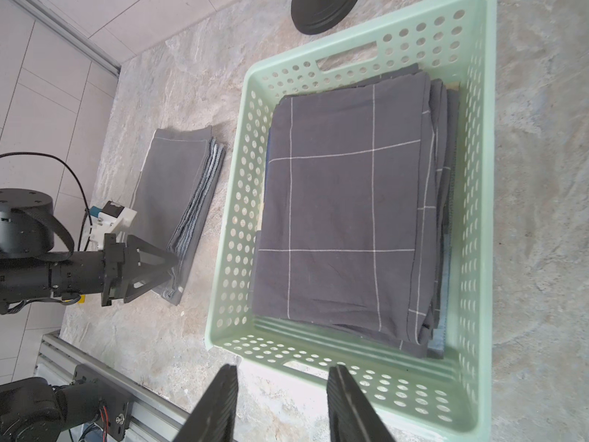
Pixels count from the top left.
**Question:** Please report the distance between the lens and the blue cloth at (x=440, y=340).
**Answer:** Approximately 10 inches.

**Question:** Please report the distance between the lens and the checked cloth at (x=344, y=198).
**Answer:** Approximately 11 inches.

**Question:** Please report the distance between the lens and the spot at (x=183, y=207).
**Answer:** Approximately 18 inches.

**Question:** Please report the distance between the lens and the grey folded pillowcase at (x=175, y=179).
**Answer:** Approximately 19 inches.

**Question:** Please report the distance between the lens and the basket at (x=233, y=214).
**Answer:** Approximately 12 inches.

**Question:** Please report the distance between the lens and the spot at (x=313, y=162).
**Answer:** Approximately 11 inches.

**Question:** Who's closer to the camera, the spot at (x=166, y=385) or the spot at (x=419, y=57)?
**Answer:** The spot at (x=419, y=57).

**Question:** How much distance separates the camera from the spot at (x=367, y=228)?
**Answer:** Approximately 10 inches.

